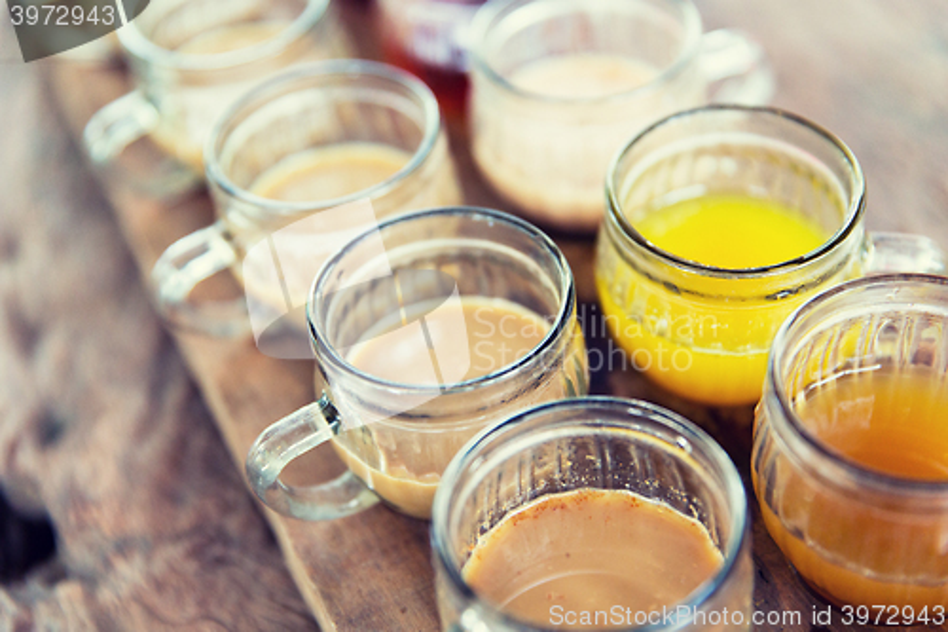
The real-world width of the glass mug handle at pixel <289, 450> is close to 0.03 metres.
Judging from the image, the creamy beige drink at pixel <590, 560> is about 0.06 metres long.
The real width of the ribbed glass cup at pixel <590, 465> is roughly 0.07 metres.
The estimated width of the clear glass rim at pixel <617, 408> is 0.07 metres.
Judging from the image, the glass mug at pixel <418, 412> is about 0.09 metres long.
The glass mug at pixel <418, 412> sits 0.35 metres from the camera.
